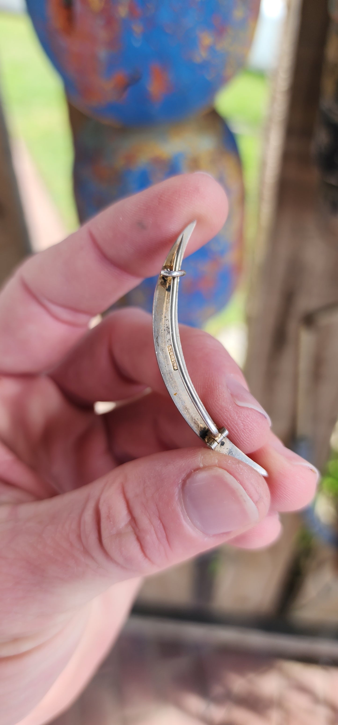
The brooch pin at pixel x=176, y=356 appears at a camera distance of 13.1 cm.
